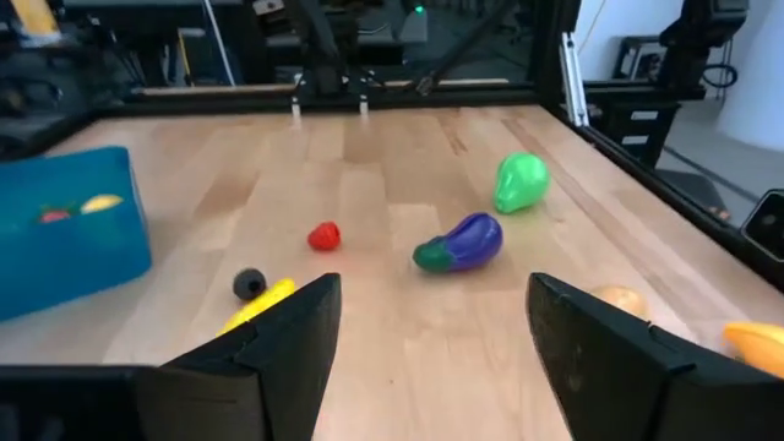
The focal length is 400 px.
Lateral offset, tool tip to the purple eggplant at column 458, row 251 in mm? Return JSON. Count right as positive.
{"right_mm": 35}
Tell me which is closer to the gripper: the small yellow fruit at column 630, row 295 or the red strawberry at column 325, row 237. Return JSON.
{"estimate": "small yellow fruit"}
